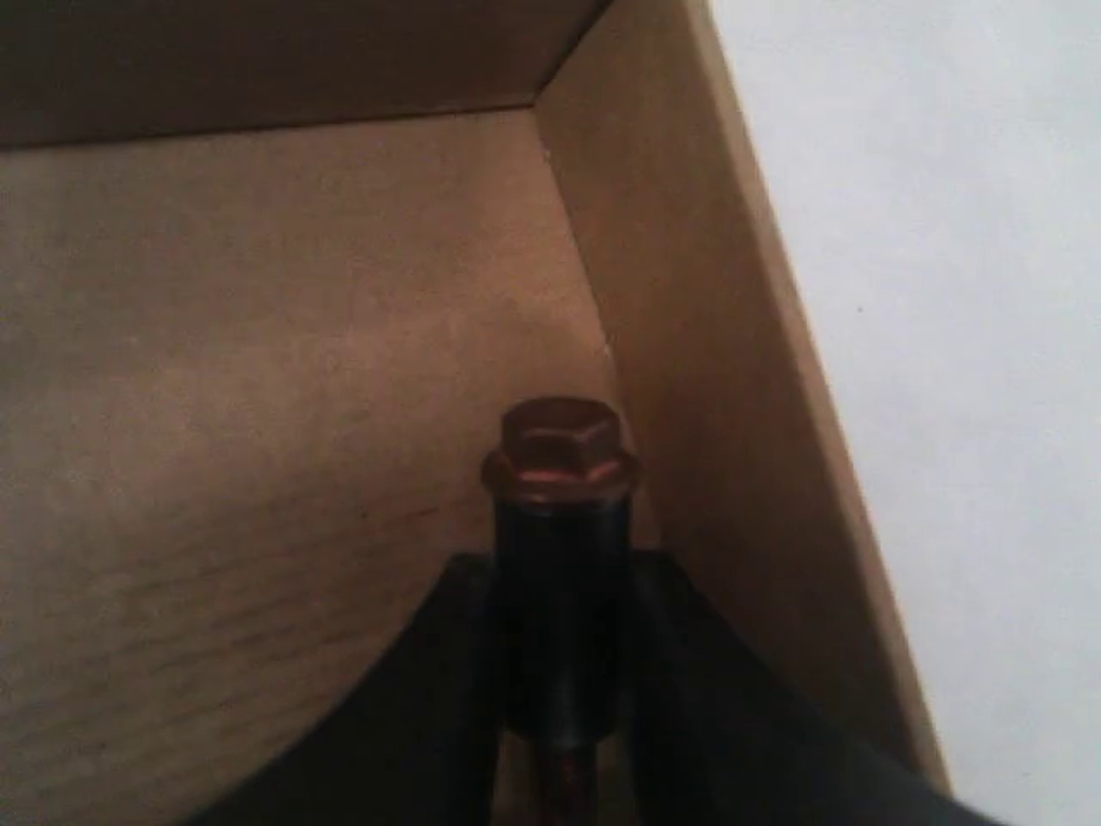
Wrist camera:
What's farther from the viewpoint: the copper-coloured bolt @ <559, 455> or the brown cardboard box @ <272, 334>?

The brown cardboard box

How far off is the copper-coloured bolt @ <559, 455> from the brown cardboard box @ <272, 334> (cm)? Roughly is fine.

Roughly 5 centimeters

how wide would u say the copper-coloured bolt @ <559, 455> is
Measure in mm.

Roughly 17 millimeters

